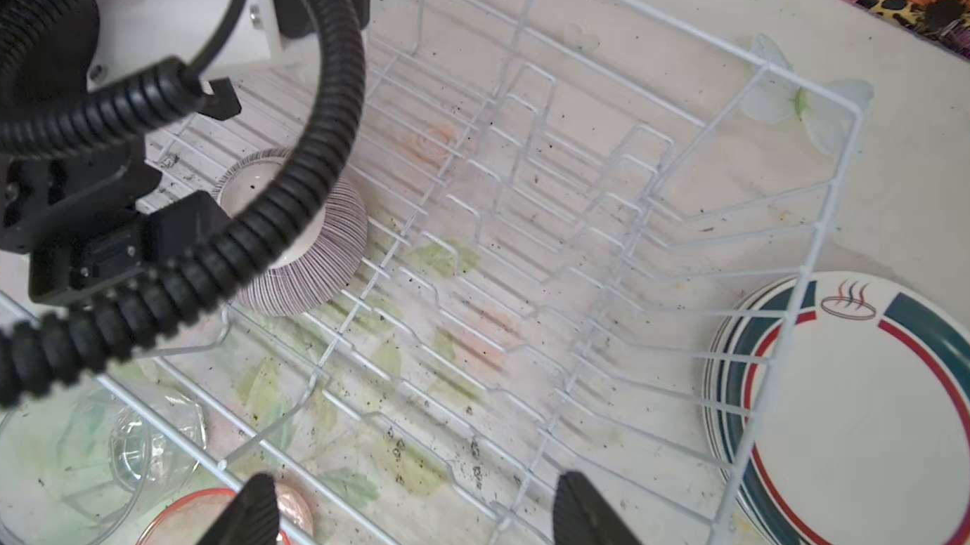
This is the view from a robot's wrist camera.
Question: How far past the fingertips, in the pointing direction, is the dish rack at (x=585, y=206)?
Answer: Roughly 27.4 cm.

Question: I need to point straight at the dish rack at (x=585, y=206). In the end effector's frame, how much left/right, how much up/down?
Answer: 13.7 cm right, 6.4 cm down.

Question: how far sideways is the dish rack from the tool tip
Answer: 13.7 cm right.

